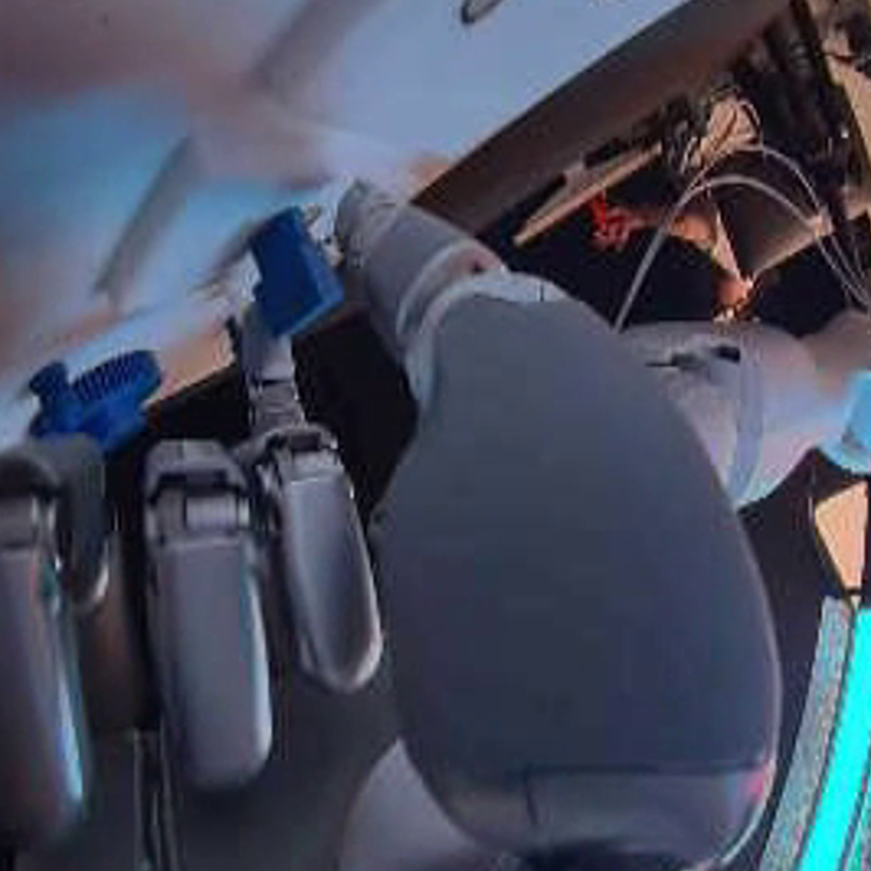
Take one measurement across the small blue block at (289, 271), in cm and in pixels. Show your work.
True span: about 2.2 cm
Edge pixels: (258, 290), (323, 253)
Span in the image = sqrt((323 - 258)^2 + (290 - 253)^2) = 75 px
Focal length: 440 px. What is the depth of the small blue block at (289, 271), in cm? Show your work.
Depth = focal length * true span / span in the image = 440 * 2.2 / 75 = 12.9 cm
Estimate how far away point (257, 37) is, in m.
0.06
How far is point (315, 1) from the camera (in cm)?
6.4
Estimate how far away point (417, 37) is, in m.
0.08
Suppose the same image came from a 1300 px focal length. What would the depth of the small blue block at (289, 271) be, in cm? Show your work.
Depth = focal length * true span / span in the image = 1300 * 2.2 / 75 = 38.1 cm
